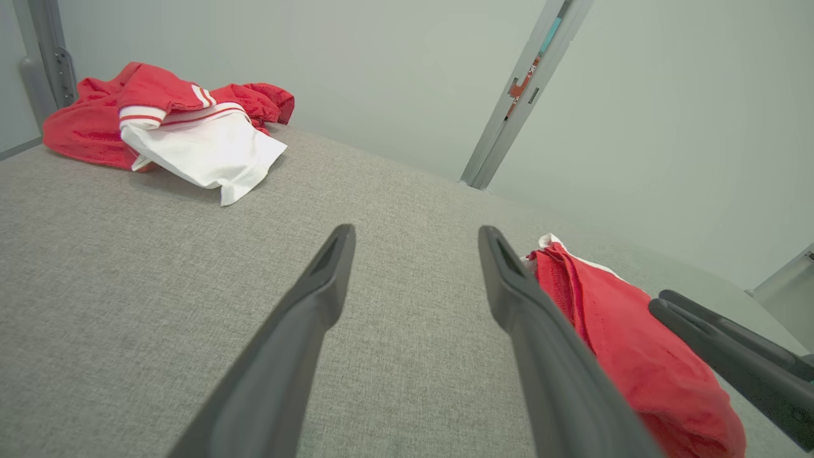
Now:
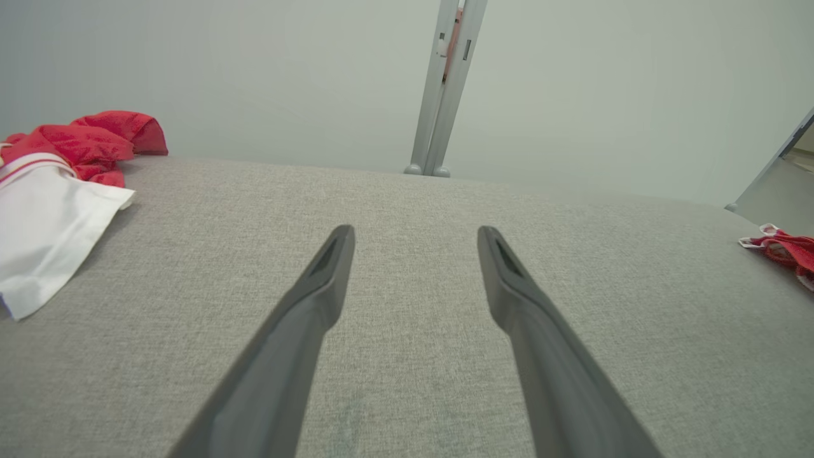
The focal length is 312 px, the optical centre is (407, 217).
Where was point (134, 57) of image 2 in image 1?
[265, 42]
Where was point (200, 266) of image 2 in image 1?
[331, 205]
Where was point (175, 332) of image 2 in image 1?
[320, 239]
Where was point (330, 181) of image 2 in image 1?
[411, 174]
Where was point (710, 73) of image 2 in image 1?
[747, 163]
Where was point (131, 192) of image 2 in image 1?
[285, 145]
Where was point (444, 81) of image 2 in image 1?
[506, 119]
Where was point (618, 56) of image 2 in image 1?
[664, 130]
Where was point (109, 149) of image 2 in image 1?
[267, 111]
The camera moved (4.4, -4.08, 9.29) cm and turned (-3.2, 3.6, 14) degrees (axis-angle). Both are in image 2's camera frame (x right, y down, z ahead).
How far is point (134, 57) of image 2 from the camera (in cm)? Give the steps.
Match in image 1: (265, 42)
Lens distortion: too large to triangulate
Estimated depth ~ 50.6 cm
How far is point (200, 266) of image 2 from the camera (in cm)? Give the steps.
Match in image 1: (331, 205)
Lens distortion: small
With the camera's turn undone = (331, 205) rotated by (3.2, -3.6, -14) degrees = (307, 209)
Disparity in x = 307 - 200 = 107 px
Pixels from centre = 307 - 407 = -100 px
Depth = (focal length * move right - pixels from centre * move ahead) / disparity = (312 * 4.4 - (-100) * 9.29) / 107 = (1372.8 - (-929)) / 107 = 2301.8 / 107 = 21.5 cm
